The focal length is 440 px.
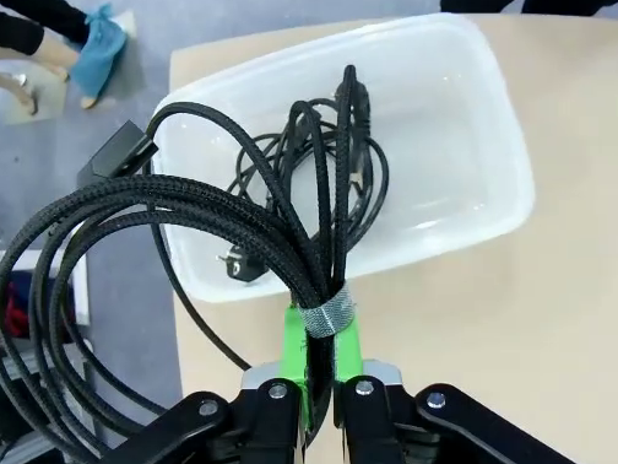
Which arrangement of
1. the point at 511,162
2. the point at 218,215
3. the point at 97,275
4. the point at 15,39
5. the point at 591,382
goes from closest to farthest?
the point at 218,215
the point at 511,162
the point at 591,382
the point at 15,39
the point at 97,275

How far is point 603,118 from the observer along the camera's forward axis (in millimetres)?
433

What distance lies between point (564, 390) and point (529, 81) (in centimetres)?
36.4

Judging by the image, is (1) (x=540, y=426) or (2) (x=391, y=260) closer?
(2) (x=391, y=260)

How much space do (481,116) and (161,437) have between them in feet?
1.358

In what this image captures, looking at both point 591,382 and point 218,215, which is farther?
point 591,382

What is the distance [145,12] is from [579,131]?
1658 millimetres

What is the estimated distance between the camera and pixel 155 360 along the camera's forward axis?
4.844ft

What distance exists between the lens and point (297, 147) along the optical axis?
0.466m

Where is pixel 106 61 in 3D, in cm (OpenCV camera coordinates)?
(-76.7, -63.2, 146.7)

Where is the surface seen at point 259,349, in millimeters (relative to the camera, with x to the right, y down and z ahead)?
(-58, 136, 504)

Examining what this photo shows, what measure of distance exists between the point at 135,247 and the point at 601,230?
4.719 feet

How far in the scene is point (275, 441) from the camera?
90mm

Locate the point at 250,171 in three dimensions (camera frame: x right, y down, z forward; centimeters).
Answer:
(-6.4, -6.6, 48.1)

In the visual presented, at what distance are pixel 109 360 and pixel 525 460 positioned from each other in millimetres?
1696

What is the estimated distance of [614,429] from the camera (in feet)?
1.377

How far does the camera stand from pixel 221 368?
51.2 cm

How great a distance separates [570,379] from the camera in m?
0.435

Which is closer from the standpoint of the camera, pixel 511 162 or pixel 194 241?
pixel 511 162

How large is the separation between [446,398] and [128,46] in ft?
5.954

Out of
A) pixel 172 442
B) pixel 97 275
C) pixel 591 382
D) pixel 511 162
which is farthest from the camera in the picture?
pixel 97 275

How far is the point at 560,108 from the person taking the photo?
443 millimetres

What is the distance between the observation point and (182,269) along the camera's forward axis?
1.309ft
